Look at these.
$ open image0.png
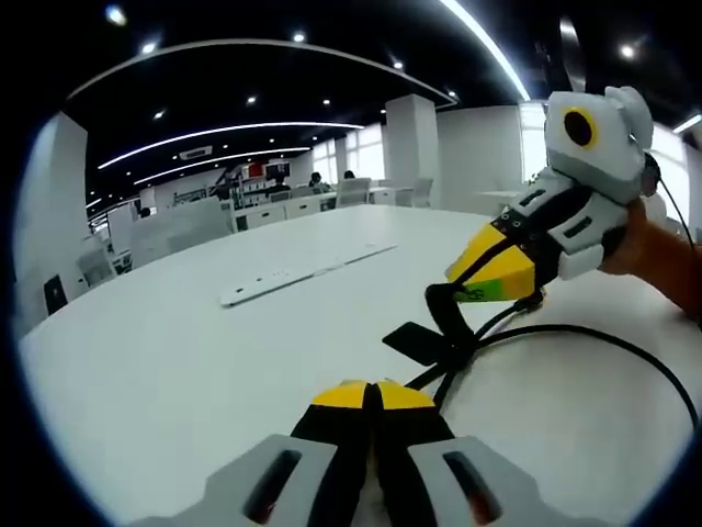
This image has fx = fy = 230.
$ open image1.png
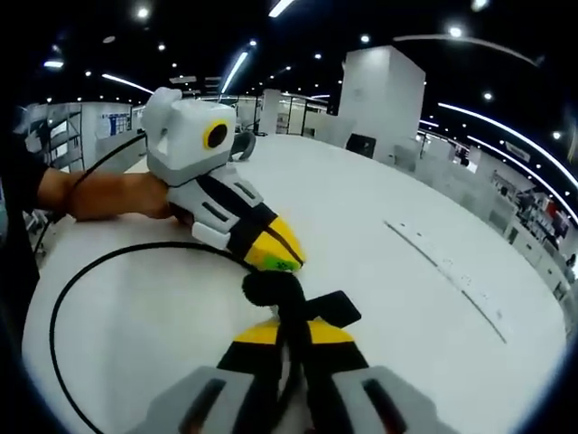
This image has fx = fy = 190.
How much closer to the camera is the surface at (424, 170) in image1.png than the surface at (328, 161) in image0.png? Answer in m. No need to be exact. 4.1m
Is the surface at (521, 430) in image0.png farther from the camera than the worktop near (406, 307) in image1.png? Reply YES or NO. NO
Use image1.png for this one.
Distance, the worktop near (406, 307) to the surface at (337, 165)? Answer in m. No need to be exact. 0.6m
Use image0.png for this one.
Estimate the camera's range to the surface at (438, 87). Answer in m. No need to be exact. 3.1m
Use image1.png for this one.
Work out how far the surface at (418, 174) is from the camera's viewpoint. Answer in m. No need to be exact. 1.8m
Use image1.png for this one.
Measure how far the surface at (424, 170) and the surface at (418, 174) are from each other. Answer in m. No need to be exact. 0.1m
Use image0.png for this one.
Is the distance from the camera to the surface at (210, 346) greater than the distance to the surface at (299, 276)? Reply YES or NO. NO
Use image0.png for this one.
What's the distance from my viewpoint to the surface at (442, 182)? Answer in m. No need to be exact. 4.9m
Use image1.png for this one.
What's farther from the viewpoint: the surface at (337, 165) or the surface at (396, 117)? The surface at (396, 117)
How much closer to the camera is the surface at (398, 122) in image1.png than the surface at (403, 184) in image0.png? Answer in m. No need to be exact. 2.0m
